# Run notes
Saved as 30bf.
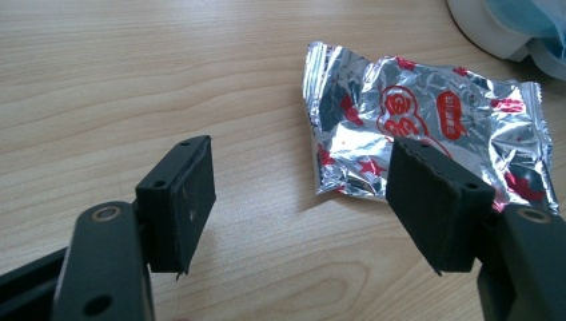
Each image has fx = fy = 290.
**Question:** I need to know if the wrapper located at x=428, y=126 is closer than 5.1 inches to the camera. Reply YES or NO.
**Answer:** NO.

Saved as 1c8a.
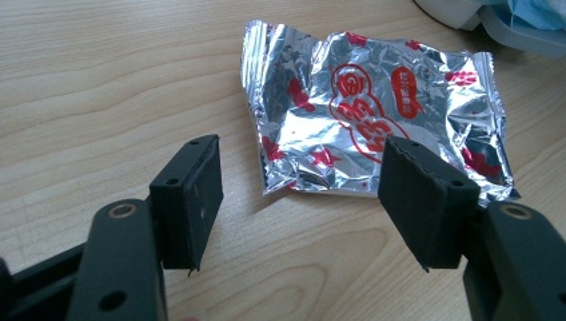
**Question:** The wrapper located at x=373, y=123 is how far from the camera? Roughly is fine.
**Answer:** ~6 inches.

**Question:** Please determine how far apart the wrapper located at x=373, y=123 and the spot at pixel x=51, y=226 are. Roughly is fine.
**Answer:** ~6 inches.

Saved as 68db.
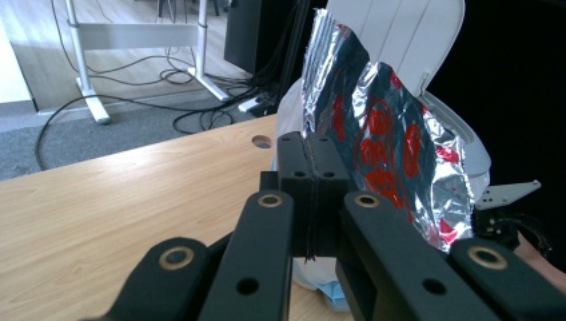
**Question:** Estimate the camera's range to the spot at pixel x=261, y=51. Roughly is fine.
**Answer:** ~77 inches.

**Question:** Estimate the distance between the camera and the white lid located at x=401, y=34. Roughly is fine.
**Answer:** ~13 inches.

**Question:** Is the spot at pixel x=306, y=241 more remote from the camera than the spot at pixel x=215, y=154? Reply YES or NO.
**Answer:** NO.

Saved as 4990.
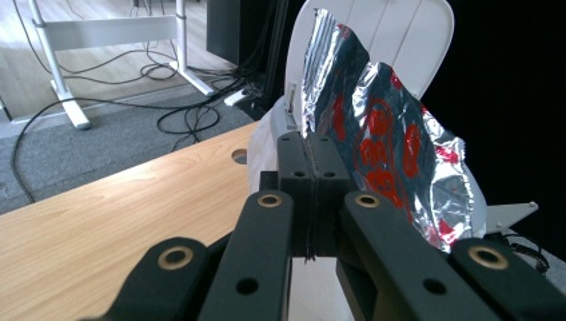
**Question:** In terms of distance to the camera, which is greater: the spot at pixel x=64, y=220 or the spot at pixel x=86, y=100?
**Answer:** The spot at pixel x=86, y=100.

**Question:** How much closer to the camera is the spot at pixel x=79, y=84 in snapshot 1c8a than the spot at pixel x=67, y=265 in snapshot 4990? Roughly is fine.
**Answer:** 9 inches.

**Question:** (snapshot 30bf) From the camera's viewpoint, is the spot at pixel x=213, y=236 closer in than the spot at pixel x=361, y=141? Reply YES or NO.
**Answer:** YES.

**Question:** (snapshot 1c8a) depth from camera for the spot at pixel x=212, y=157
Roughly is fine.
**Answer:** ~4 inches.

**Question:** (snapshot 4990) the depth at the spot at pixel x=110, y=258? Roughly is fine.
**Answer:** ~16 inches.

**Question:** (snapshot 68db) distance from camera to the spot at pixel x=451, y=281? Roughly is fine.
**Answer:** ~2 inches.

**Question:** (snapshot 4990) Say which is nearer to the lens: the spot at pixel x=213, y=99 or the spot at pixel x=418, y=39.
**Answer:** The spot at pixel x=418, y=39.

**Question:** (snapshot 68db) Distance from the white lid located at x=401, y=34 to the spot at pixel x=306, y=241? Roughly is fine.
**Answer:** ~13 inches.

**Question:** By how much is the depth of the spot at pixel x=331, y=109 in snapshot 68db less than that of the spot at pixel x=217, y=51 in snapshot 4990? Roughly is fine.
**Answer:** 77 inches.

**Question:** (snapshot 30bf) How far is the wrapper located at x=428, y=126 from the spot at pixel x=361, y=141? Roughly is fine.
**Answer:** ~2 inches.

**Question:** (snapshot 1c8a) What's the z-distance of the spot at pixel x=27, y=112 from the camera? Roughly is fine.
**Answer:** ~5 inches.

